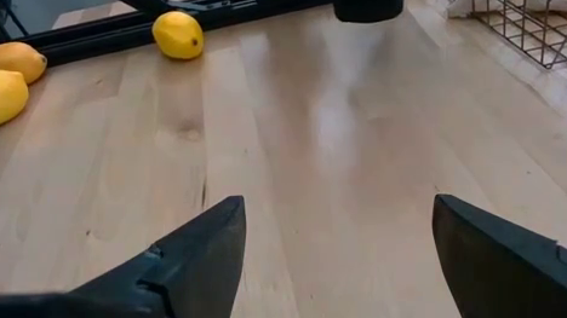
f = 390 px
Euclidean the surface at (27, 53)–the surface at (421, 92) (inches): 17
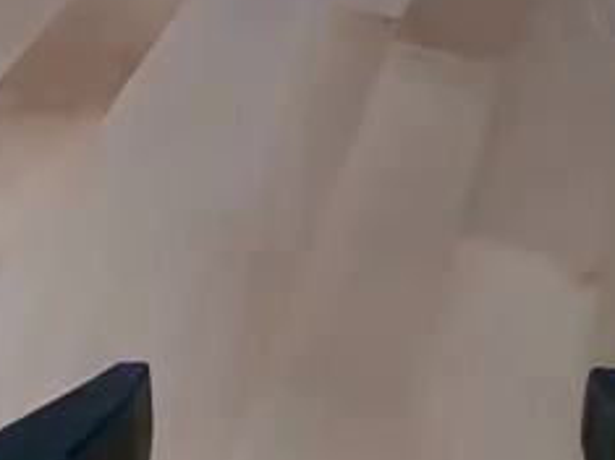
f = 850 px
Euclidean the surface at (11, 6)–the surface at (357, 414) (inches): 9
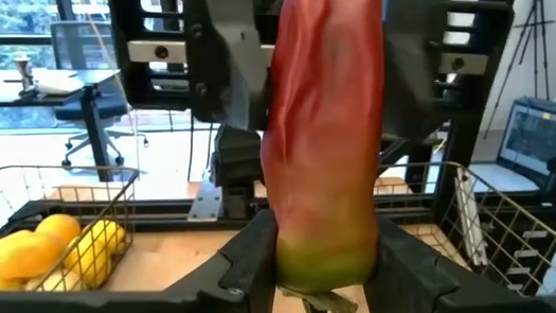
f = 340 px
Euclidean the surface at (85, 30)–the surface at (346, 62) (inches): 126
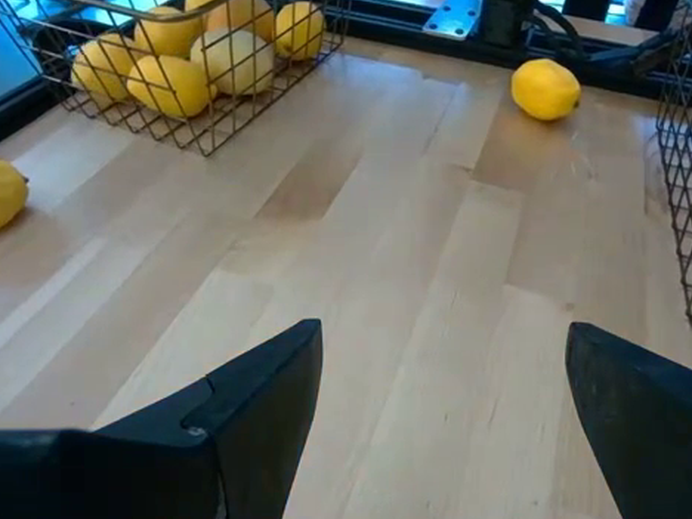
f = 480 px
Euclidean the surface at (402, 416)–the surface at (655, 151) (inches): 14
